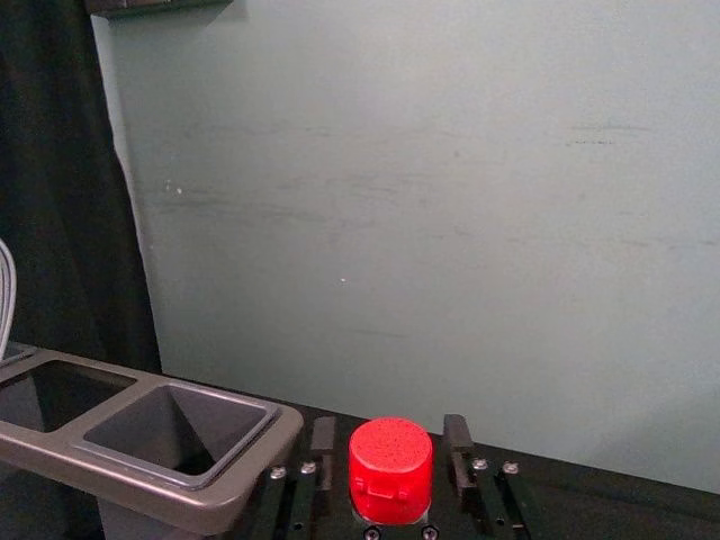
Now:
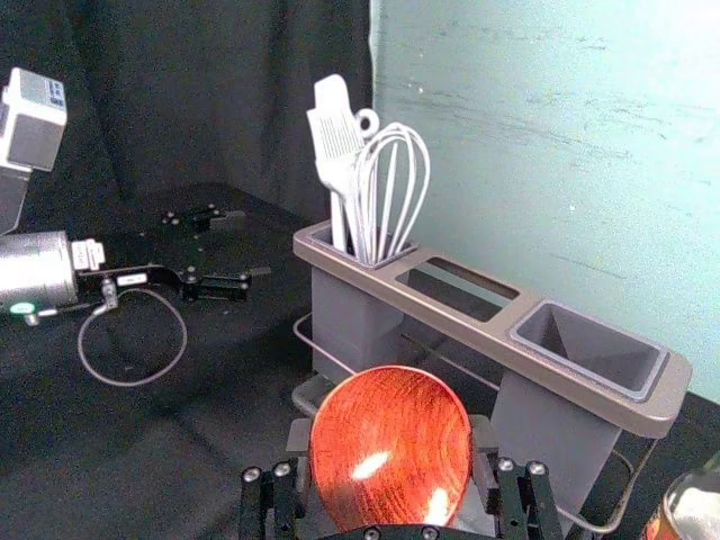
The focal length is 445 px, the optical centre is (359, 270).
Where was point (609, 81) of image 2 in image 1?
[339, 162]
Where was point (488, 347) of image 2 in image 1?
[44, 465]
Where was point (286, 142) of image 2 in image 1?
[26, 262]
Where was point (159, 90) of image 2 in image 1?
out of view
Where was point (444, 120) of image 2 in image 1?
[209, 217]
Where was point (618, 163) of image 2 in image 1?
[368, 233]
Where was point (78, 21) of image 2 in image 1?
out of view
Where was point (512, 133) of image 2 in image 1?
[273, 219]
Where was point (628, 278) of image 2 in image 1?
[408, 337]
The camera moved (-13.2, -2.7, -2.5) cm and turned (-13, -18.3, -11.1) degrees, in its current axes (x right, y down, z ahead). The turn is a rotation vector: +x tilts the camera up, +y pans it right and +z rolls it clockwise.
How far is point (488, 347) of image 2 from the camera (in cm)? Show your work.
Match in image 1: (44, 465)
Lens distortion: small
Without the rotation = (44, 465) rotated by (13, 18.3, 11.1) degrees = (217, 296)
Parallax in x = 217 - 488 = -271 px
Pixels from centre = 217 - 359 = -142 px
Depth = (focal length * move right - pixels from centre * move ahead) / parallax = (445 * (-13.2) - (-142) * (-2.5)) / (-271) = (-5874 - 355) / (-271) = -6229 / (-271) = 23.0 cm
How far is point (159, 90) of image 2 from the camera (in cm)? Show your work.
Match in image 1: out of view, so can't triangulate
Depth by eye: about 68.5 cm
